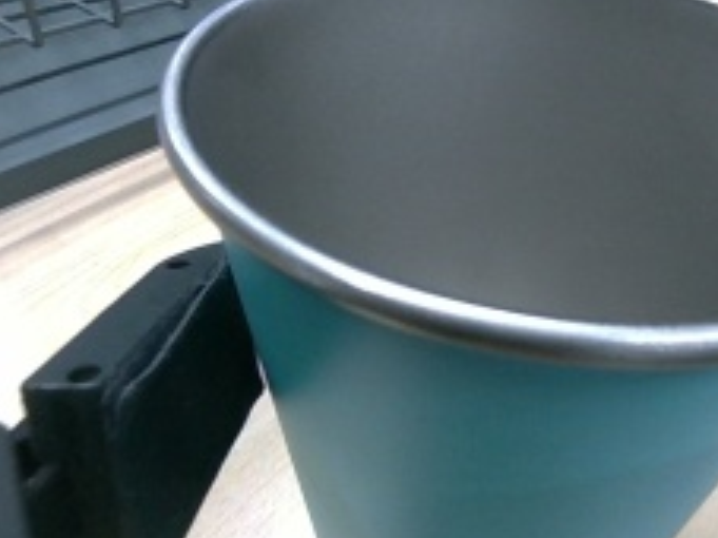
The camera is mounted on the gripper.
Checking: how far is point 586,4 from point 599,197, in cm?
3.2 cm.

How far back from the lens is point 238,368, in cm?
9.4 cm.

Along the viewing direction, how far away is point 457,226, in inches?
4.8 in.

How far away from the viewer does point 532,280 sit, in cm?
12.7 cm.

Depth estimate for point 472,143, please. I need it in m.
0.116 m.

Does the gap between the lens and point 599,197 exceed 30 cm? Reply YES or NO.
NO.

